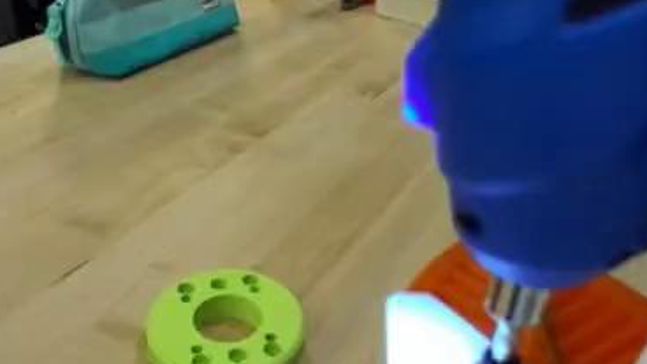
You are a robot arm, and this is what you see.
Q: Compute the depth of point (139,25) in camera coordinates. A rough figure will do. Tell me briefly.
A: 62 centimetres.
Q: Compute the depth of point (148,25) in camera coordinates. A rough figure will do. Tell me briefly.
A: 63 centimetres.
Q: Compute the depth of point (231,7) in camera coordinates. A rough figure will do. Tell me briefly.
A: 72 centimetres.
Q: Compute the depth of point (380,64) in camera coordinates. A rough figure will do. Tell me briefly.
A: 72 centimetres.
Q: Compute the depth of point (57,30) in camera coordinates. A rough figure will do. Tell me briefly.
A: 59 centimetres.
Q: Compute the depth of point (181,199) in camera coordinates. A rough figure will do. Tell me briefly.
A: 48 centimetres.
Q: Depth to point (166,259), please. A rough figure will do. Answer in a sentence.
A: The depth is 42 centimetres.
